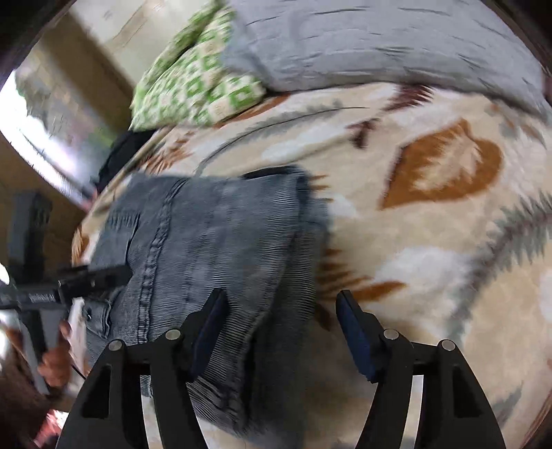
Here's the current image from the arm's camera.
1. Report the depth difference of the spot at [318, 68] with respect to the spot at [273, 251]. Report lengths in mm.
127 mm
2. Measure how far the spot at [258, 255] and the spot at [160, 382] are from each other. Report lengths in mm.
85 mm
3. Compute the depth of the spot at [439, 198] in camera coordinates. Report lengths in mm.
138 mm
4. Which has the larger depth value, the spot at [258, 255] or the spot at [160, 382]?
the spot at [258, 255]
